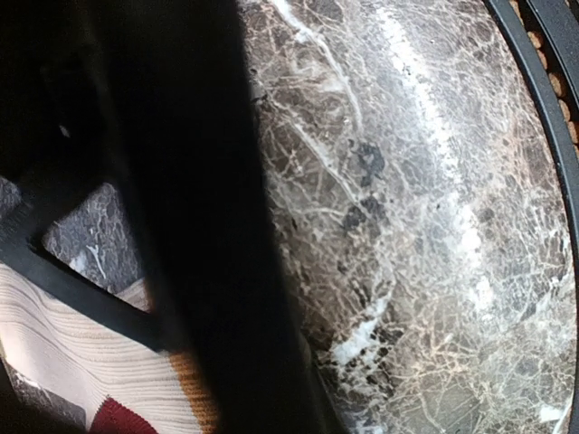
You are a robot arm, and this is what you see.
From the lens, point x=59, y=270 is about 9.0 cm away.
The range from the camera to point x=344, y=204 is 9.2 cm.
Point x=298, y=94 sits 9.4 cm from the camera.
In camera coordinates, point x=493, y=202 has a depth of 8.0 cm.
